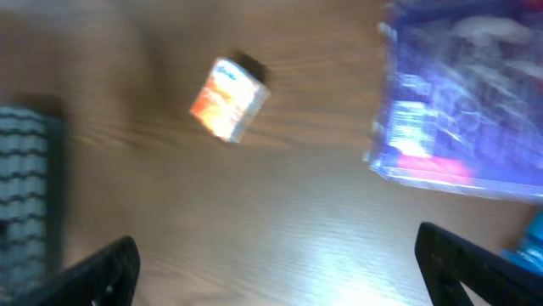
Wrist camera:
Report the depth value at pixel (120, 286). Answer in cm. The camera is 8.6 cm from pixel (120, 286).
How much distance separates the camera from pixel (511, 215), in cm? Maybe 21.2 cm.
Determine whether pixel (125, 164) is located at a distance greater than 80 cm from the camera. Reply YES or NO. NO
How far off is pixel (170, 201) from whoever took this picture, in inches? Close to 15.0 in.
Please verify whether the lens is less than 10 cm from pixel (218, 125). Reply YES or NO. NO
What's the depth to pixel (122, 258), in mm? The camera is 88 mm from pixel (122, 258).
